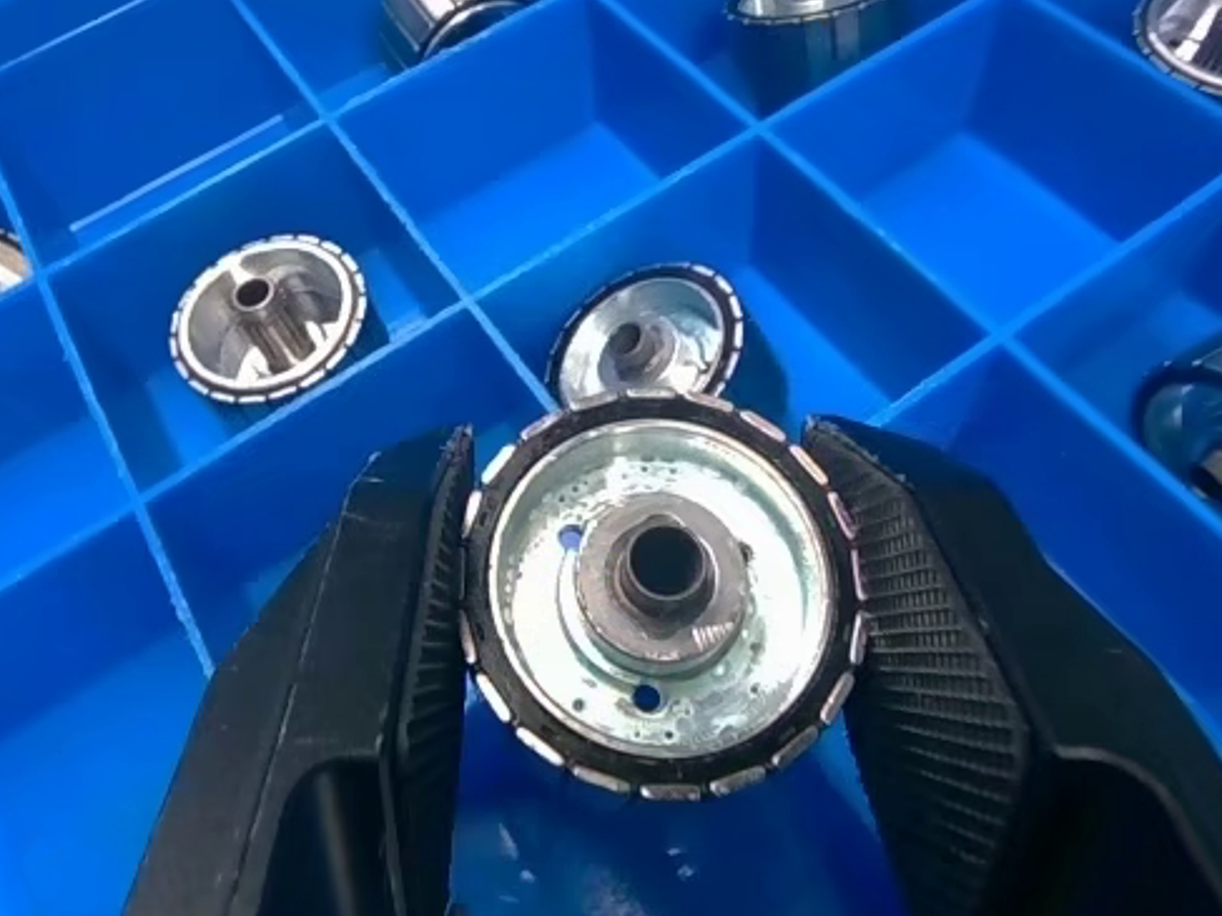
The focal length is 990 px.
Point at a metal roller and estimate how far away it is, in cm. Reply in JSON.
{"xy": [666, 631], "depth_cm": 8.2}
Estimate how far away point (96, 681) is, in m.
0.161
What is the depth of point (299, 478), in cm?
15.7
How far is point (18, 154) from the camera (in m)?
0.198
